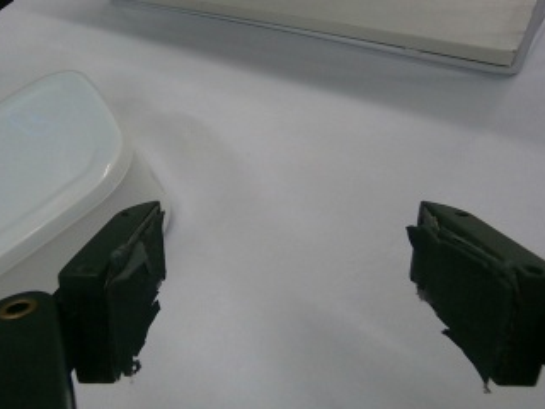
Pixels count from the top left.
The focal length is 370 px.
(1) Quick one: the surface at (240, 162) nearer the lens than the surface at (36, 51)?
Solution: yes
(2) What distance separates the surface at (293, 157) from the camera?
Solution: 220 mm
(3) For this image, determine the depth of the container located at (5, 181).
Solution: 165 mm
